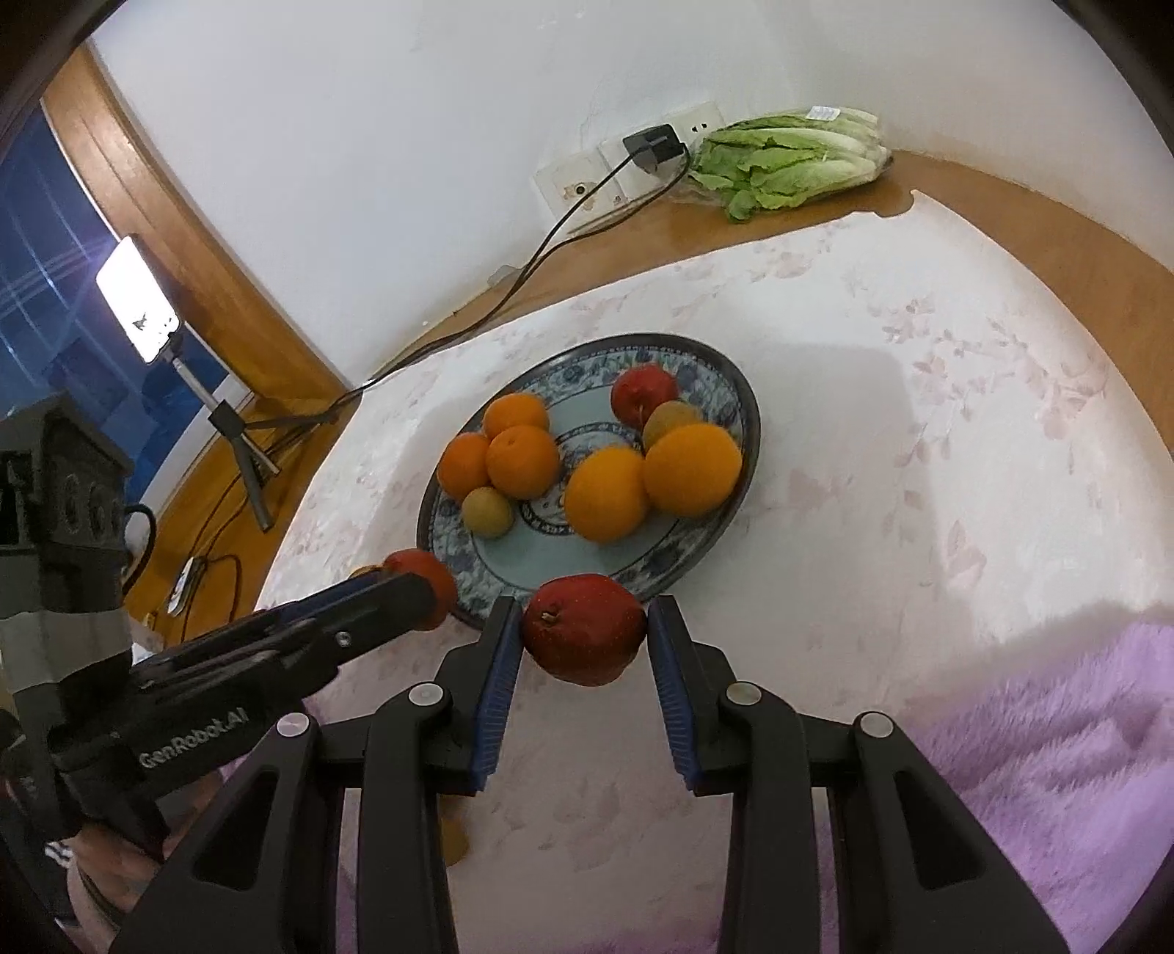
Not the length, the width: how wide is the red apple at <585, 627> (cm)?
approximately 3.0 cm

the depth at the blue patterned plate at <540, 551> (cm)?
approximately 19.9 cm

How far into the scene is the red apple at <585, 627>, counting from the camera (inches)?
approximately 4.2 in

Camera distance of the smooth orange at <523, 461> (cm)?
approximately 20.0 cm

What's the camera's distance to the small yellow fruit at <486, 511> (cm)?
approximately 20.5 cm

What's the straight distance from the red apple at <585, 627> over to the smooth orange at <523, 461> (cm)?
approximately 10.8 cm

